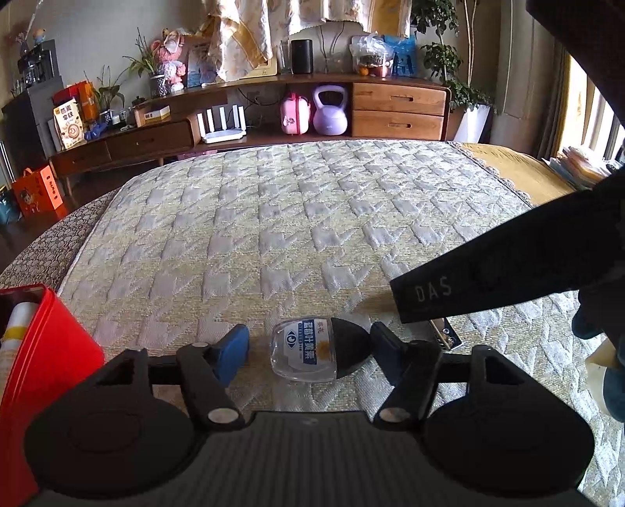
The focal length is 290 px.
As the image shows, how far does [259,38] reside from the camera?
118.8 cm

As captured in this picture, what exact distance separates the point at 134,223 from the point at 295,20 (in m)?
1.475

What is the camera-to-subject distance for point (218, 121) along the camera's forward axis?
1462 mm

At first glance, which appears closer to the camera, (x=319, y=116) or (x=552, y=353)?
(x=552, y=353)

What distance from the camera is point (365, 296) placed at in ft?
0.614

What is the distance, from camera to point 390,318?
0.173 m

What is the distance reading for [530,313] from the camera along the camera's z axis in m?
0.164

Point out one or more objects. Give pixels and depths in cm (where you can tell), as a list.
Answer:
- quilted yellow-and-white bed cover (312,218): 25.8 cm
- small clear black-capped bottle (318,348)

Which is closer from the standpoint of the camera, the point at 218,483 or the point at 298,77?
the point at 218,483

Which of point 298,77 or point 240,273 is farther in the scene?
point 298,77

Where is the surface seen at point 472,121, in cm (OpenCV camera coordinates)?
(88.6, -75.7, 129.1)

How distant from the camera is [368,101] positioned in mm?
1264

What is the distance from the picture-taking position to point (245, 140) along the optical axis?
1453mm

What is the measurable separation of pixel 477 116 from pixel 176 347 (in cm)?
172.1

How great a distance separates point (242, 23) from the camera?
1134 mm

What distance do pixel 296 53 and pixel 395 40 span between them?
1.820ft

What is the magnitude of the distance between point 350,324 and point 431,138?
152.7cm

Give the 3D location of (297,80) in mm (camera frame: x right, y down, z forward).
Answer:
(-58, -877, 1242)
